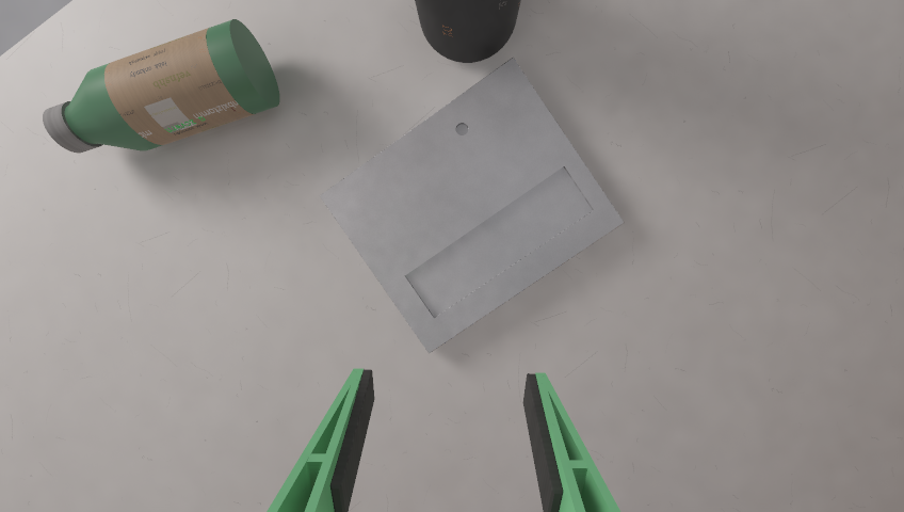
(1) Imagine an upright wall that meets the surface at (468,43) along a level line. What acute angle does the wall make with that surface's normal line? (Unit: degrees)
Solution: 90
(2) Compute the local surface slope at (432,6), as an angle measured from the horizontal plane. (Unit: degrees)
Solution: 90
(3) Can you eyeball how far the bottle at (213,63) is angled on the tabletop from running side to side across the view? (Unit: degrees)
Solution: 17
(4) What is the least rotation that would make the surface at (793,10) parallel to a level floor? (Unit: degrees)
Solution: 0
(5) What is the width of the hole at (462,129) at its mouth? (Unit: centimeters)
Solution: 0.8
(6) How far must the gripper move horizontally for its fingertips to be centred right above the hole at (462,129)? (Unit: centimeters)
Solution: 11.1
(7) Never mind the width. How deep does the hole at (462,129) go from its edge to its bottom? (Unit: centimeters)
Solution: 0.4
